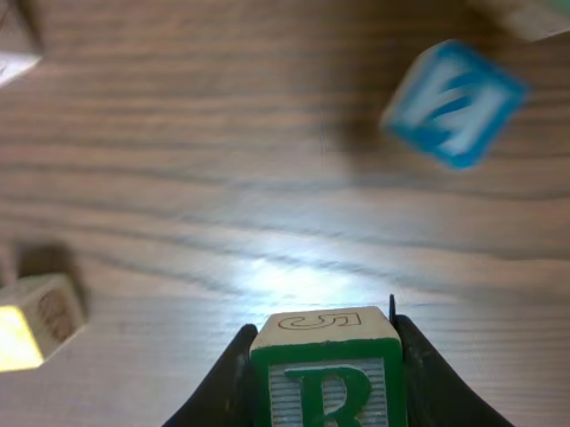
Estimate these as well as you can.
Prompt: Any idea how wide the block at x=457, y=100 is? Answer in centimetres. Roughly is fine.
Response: About 3 cm.

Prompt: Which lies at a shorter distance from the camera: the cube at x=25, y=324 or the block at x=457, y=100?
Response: The block.

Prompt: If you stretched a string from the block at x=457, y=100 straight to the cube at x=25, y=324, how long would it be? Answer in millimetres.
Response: About 189 mm.

